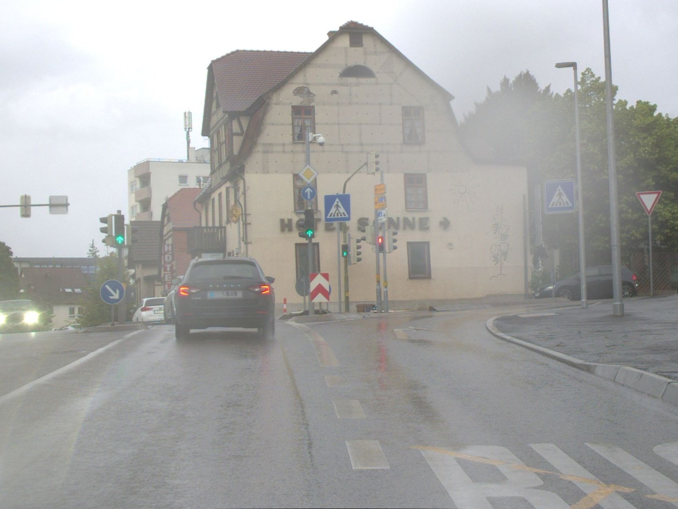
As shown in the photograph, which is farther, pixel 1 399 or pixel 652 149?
pixel 652 149

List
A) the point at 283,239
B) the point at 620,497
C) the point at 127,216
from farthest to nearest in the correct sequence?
the point at 283,239 > the point at 127,216 > the point at 620,497

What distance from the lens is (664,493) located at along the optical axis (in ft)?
28.7

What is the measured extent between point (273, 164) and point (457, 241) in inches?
352

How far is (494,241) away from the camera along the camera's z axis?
65.3 meters

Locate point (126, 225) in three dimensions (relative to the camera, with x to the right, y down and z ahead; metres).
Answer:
(-5.75, -0.77, 39.31)

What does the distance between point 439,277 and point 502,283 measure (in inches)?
117

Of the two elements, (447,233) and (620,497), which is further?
(447,233)

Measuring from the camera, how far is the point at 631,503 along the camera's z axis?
847 cm

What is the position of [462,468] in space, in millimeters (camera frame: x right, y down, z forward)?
(836, 1448, 9882)

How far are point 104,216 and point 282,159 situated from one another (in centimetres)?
2890

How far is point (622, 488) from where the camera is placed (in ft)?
29.7

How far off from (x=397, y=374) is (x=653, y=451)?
2804cm

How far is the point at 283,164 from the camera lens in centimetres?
6351

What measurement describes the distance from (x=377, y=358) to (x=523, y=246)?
91.5ft

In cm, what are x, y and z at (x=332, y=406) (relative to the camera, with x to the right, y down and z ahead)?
(-17, 417, 4016)

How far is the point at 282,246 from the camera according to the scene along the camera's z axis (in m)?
63.2

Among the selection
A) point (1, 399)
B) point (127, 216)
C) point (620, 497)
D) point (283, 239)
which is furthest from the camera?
point (283, 239)

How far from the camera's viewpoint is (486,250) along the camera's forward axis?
214 feet

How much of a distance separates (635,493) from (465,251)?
2217 inches

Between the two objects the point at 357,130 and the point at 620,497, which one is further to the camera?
the point at 357,130

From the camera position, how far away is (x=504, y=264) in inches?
2574

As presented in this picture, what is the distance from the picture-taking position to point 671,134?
6674 cm
